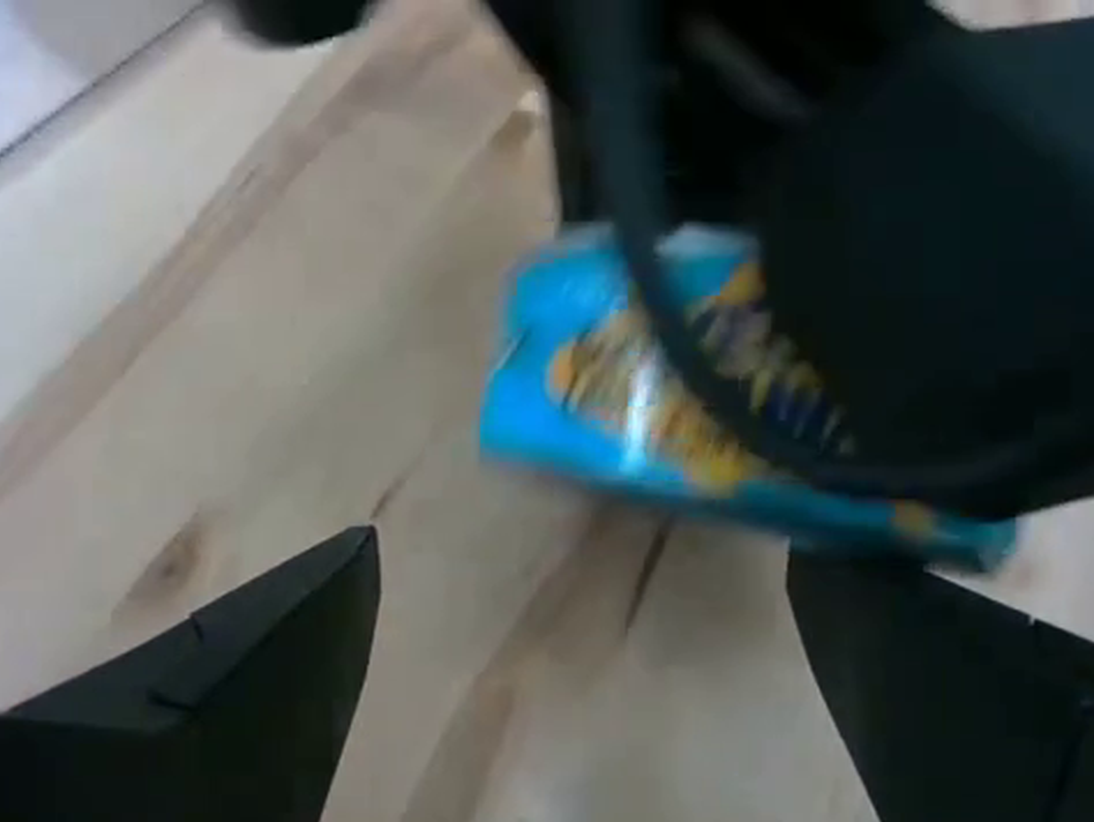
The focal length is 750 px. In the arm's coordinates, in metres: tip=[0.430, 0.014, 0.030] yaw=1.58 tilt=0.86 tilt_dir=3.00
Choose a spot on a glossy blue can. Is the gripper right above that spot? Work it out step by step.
Glossy blue can: pixel (698, 423)
Where the gripper would land: (592, 552)
Error right in the picture ≈ 0.007 m
Error up in the picture ≈ 0.007 m
Picture right, in the arm's axes = (cos(yaw), sin(yaw)) = (cos(1.58), sin(1.58)) = (-0.009, 1.000)
Picture up, in the arm's axes = (-sin(yaw), cos(yaw)) = (-1.000, -0.009)
Move = error right × picture right + error up × picture up = 0.007 × (-0.009, 1.000) + 0.007 × (-1.000, -0.009) = (-0.007, 0.007) m
Target = tip + move = (0.430, 0.014) + (-0.007, 0.007) = (0.423, 0.021) m
Distance to move = √((-0.007)² + 0.007²) = 0.010 m
Lined up (within 0.02 m)? 0.010 < 0.02, so yes
